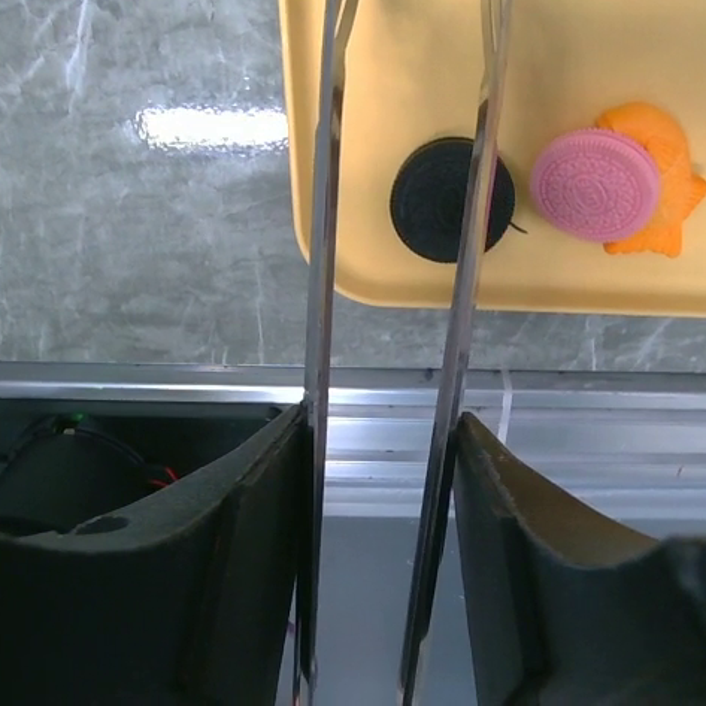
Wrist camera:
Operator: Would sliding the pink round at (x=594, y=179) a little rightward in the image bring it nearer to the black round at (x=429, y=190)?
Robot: no
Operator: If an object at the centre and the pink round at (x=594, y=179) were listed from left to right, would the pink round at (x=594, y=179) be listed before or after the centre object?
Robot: after
